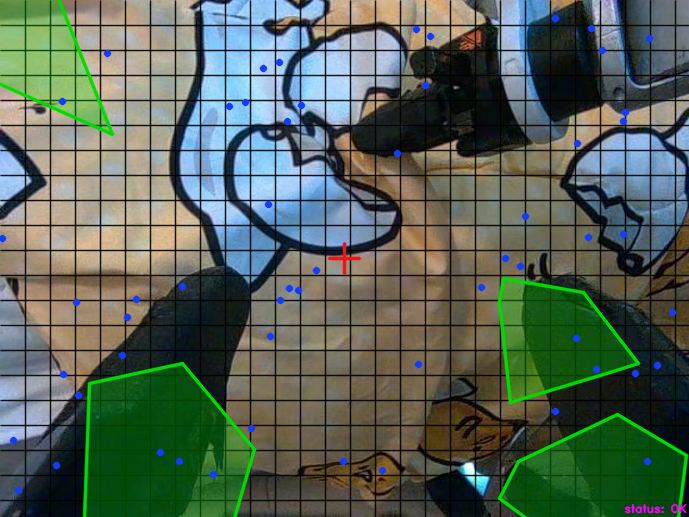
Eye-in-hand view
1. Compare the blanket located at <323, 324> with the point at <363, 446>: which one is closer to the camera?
blanket located at <323, 324>
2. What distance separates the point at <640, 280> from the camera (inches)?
14.0
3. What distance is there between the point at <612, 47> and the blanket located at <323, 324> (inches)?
8.0
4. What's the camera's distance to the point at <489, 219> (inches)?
12.2
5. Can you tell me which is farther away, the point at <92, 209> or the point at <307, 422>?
point at <307, 422>
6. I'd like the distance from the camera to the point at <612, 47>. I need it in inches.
6.5
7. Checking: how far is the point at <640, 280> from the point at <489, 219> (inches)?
6.1
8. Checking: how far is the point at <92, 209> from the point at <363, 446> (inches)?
10.3
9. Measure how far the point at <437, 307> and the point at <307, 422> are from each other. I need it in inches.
4.8
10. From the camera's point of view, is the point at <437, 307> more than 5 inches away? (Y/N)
Y
